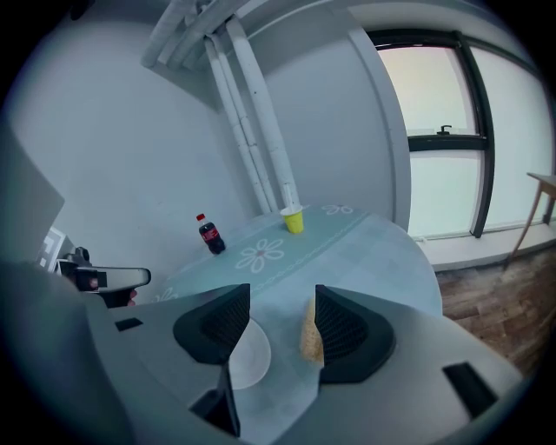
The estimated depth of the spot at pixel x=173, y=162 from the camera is 58.7 centimeters.
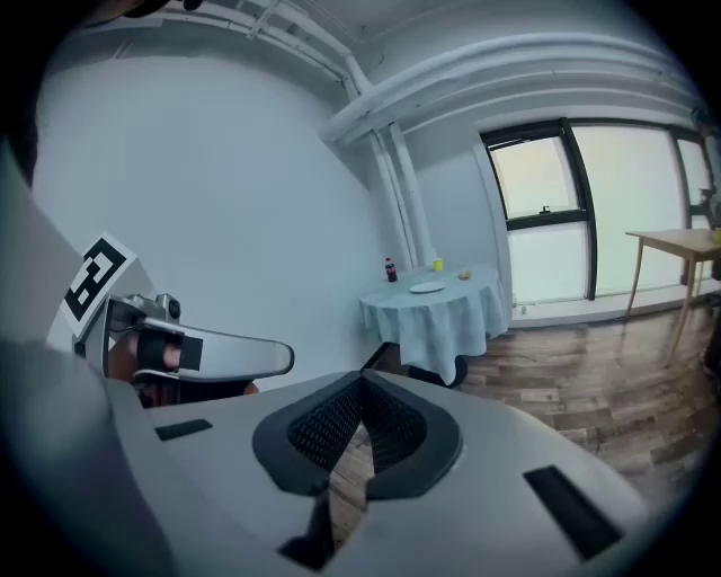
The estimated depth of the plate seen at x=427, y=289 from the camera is 76.2 centimeters.
